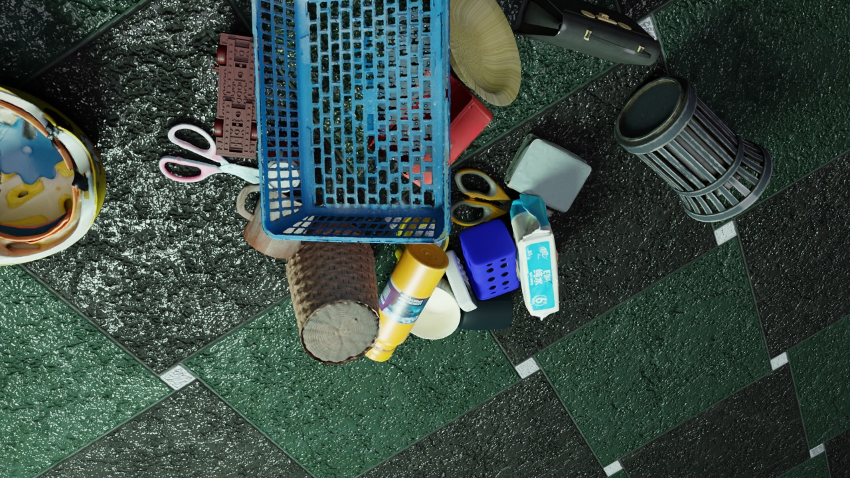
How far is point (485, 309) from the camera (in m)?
1.103
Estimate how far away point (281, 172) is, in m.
0.874
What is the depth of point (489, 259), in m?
1.030
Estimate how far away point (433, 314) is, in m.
1.078
